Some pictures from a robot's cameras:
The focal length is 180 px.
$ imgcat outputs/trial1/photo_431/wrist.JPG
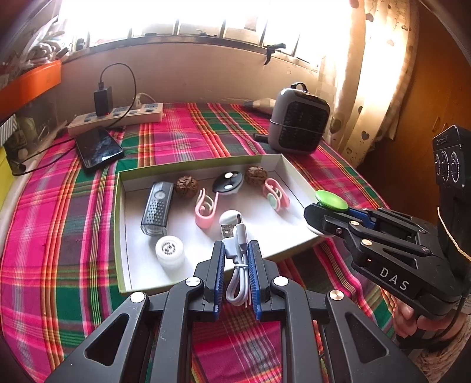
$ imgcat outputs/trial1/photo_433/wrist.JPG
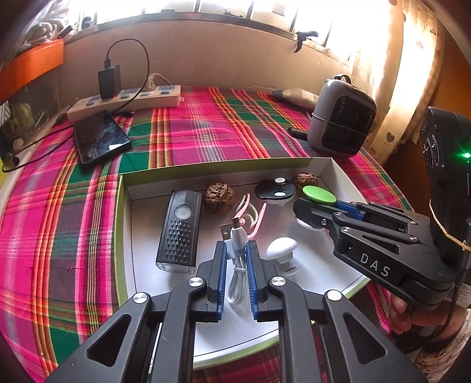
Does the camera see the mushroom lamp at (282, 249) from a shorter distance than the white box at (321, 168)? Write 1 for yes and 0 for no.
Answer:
1
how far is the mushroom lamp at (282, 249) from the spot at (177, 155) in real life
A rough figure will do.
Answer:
6 inches
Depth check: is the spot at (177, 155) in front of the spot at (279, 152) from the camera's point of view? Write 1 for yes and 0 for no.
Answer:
1
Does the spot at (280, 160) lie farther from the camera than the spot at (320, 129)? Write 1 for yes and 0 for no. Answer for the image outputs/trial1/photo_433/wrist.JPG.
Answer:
0
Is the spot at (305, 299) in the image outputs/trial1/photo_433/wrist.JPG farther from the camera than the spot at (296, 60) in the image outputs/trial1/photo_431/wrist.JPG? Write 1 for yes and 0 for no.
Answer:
0
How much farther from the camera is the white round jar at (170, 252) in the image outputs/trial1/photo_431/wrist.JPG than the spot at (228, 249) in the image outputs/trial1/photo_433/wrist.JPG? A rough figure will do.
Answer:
1 inch
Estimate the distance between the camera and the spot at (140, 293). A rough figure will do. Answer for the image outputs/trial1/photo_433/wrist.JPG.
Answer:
3 inches
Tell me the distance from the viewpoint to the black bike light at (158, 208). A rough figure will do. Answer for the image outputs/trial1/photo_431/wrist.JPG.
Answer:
7 inches
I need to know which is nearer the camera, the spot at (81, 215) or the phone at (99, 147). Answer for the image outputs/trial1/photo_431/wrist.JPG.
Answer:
the spot at (81, 215)
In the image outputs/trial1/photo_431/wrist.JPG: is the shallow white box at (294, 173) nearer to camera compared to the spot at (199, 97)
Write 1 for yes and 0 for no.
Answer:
1
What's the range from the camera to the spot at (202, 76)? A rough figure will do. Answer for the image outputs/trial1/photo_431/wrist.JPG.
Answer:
18 inches
